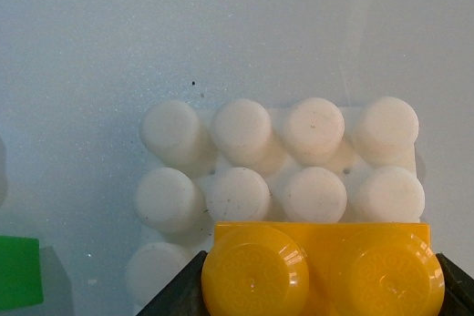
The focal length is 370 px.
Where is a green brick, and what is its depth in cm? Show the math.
Position in the image: (15, 271)
Edge pixels: (19, 238), (19, 308)
Apparent size = 308 - 238 = 70 px
Actual size ≈ 2.9 cm
Depth = focal length · actual size / apparent size = 370 · 2.9 / 70 = 15.3 cm
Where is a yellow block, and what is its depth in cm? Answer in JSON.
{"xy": [323, 279], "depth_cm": 9.3}
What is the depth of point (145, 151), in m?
0.182
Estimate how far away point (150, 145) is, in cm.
15.4
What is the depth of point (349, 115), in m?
0.165
